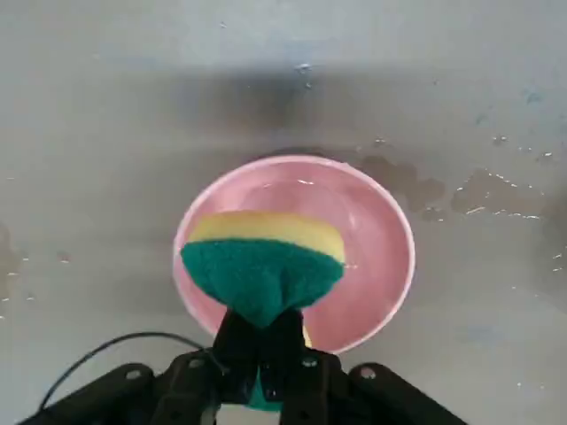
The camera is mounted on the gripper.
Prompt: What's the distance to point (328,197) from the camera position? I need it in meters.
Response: Roughly 0.222m

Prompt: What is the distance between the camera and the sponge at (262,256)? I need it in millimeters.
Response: Roughly 136mm

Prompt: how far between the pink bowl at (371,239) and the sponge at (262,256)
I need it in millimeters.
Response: Roughly 105mm

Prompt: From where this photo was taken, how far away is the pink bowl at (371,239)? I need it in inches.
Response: Roughly 8.6in

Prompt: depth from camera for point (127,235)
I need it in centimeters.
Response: Roughly 24.2cm

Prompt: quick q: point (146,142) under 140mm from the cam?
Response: No

